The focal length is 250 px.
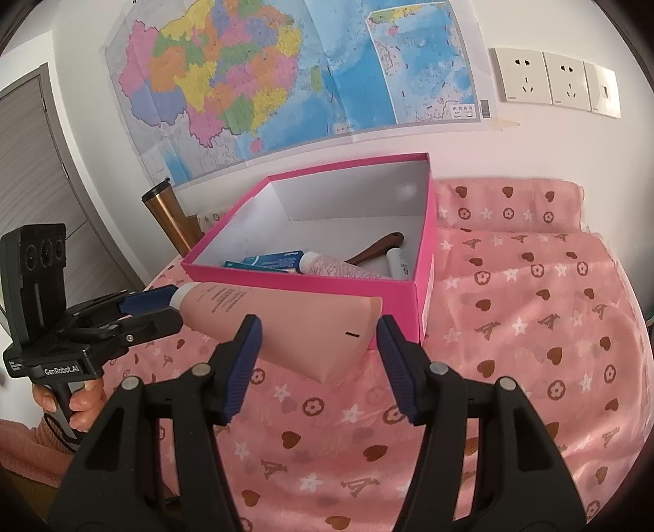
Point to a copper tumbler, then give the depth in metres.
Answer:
[167,216], 0.522 metres

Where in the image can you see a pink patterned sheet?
(531, 327)

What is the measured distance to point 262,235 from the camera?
0.445 meters

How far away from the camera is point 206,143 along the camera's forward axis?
0.502 metres

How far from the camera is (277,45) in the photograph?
0.305 m

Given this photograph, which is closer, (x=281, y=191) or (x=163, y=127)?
(x=281, y=191)

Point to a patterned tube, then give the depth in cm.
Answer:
(335, 268), 28.3 cm

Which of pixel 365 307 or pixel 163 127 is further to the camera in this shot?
pixel 163 127

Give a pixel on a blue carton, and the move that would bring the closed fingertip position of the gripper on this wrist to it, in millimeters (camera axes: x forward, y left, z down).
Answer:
[274, 260], offset (242, 65, -33)

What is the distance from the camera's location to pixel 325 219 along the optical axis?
46.4cm

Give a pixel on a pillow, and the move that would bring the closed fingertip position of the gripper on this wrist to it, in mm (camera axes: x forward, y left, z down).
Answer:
[510, 201], offset (164, -294, -122)

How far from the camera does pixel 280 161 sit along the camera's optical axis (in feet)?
1.517

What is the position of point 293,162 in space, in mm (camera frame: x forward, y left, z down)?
(455, 45, -180)

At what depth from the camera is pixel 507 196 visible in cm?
29.3

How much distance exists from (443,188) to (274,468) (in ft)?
1.353

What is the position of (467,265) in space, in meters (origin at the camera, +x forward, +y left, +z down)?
(0.275, -0.188, 0.010)

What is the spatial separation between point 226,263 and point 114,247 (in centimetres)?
130.4

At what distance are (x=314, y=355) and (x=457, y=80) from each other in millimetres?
380

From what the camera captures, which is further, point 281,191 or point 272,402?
point 281,191

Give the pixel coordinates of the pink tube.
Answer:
[310,332]

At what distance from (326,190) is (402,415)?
355 millimetres

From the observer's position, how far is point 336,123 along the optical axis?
0.371m

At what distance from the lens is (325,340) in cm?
11.3
